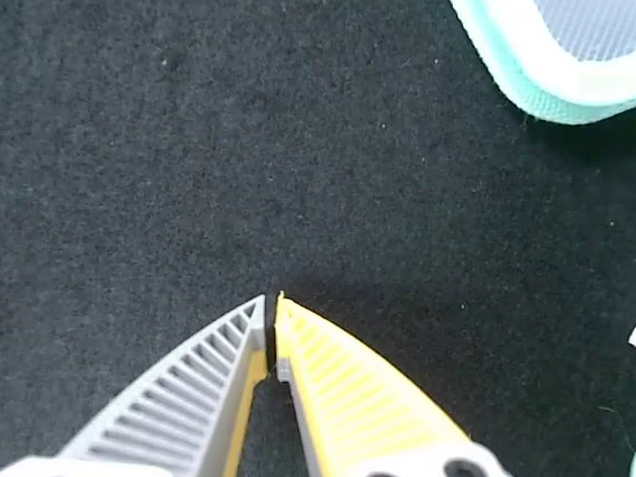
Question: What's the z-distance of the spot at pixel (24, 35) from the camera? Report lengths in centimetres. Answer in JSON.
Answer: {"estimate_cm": 16.3}

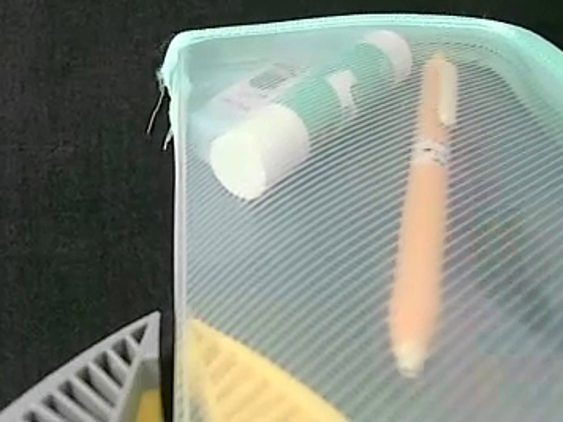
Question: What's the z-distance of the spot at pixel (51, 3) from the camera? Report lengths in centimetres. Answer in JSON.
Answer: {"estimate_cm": 24.4}

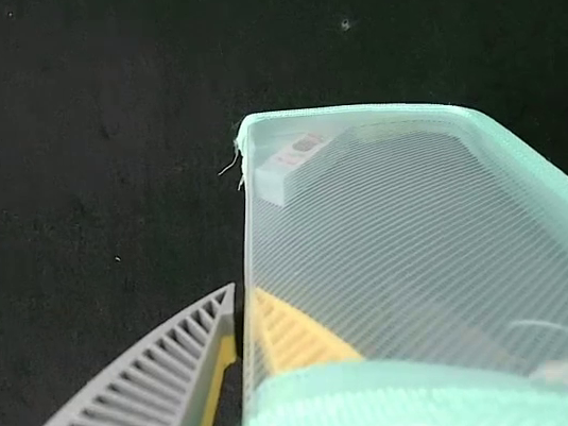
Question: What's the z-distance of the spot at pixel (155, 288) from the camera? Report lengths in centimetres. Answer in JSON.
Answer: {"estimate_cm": 24.3}

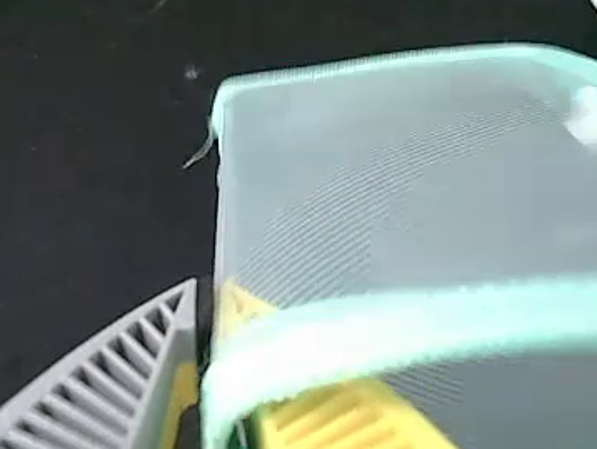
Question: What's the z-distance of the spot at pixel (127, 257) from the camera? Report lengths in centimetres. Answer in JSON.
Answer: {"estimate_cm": 27.5}

